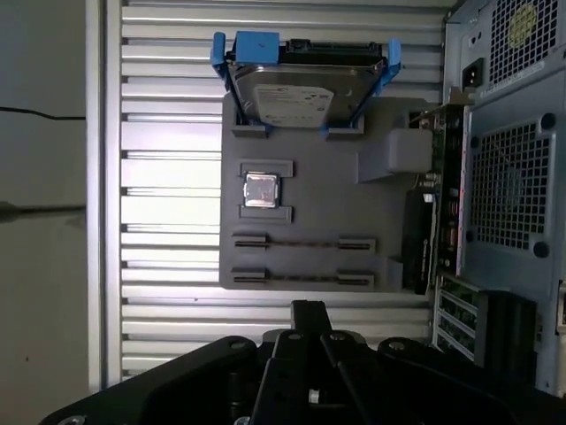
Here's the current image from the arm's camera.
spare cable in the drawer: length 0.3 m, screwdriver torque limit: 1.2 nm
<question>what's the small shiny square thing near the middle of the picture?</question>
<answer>a computer processor chip</answer>
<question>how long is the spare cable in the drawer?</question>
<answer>the spare cable is 0.3 m long.</answer>
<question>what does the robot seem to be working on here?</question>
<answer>it looks like it's assembling or taking apart a desktop computer.</answer>
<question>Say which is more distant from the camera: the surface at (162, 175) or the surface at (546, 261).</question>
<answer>The surface at (162, 175).</answer>
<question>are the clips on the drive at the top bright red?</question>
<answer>no, those clips are blue.</answer>
